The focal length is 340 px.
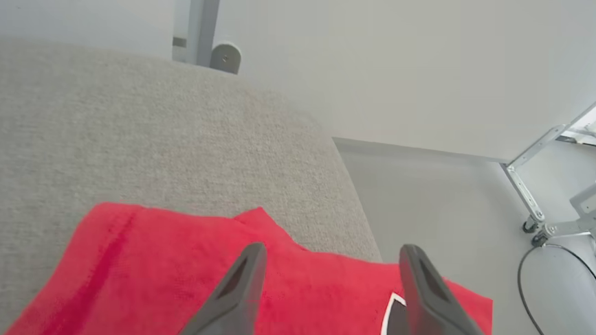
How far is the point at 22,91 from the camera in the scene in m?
0.239

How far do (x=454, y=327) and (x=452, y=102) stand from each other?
0.760 meters

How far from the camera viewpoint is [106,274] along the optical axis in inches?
5.54

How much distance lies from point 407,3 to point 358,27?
0.084 metres

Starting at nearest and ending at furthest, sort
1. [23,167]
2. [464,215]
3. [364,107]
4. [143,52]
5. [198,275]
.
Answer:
[198,275], [23,167], [143,52], [364,107], [464,215]

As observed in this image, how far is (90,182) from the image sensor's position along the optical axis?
0.686ft

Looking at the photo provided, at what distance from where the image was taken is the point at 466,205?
969 mm

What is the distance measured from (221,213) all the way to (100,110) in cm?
11.5

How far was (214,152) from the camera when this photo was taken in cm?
26.3

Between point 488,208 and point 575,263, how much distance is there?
0.333m

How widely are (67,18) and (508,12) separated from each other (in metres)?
0.660

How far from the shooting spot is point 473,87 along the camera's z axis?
0.719m

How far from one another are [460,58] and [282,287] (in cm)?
64.1

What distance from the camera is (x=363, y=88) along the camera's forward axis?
64.7cm

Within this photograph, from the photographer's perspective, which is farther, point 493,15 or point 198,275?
point 493,15

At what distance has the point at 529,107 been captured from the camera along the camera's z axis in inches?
32.74

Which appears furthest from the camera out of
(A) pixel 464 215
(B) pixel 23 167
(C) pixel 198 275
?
(A) pixel 464 215

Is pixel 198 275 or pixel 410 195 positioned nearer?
pixel 198 275

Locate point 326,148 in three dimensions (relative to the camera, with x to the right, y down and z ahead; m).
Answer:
(0.028, -0.018, 0.327)

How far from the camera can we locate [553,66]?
72.8 cm

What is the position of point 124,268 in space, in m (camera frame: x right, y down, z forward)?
(-0.072, 0.042, 0.144)

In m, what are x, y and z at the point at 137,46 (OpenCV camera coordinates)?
(-0.194, -0.146, 0.438)

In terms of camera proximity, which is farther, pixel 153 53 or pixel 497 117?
pixel 497 117
